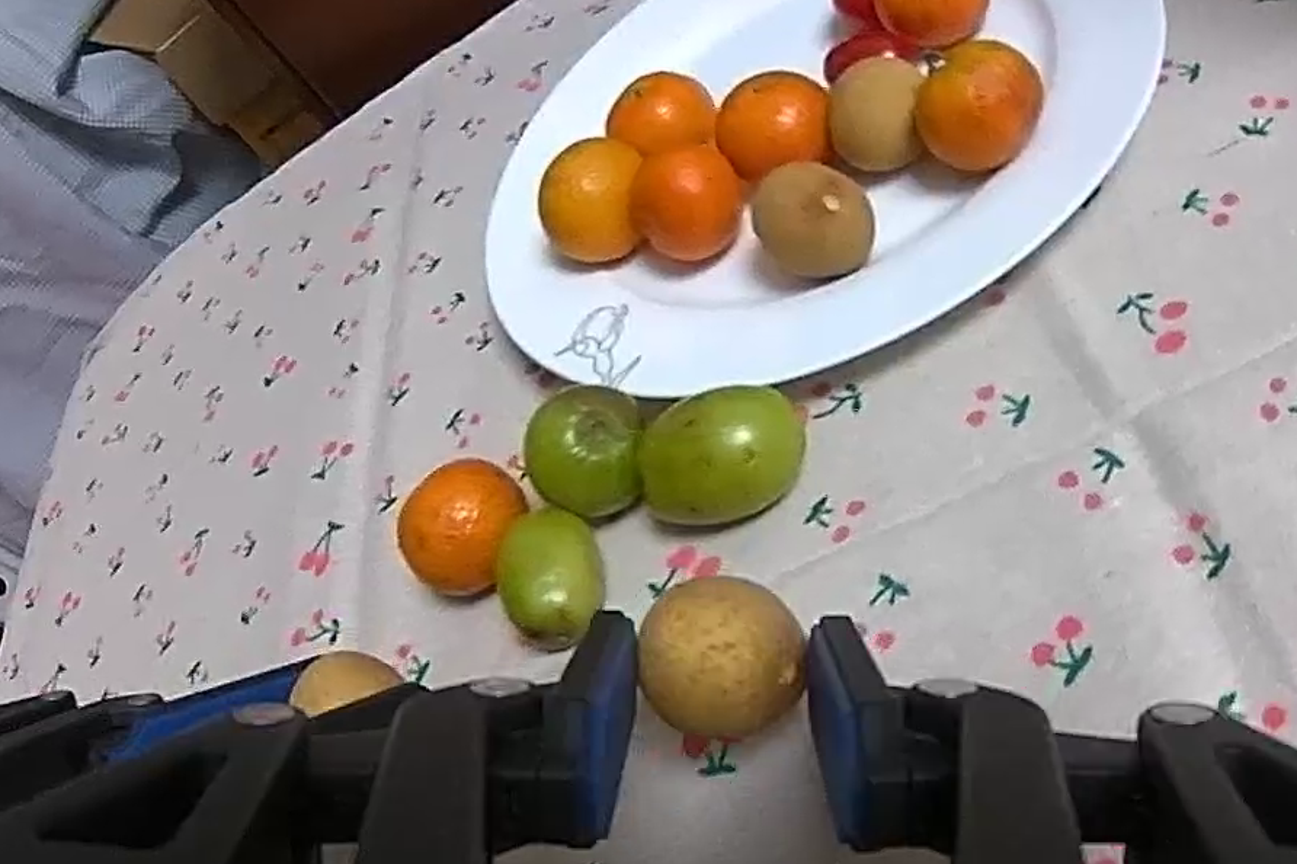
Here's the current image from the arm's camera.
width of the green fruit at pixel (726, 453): 3.5 cm
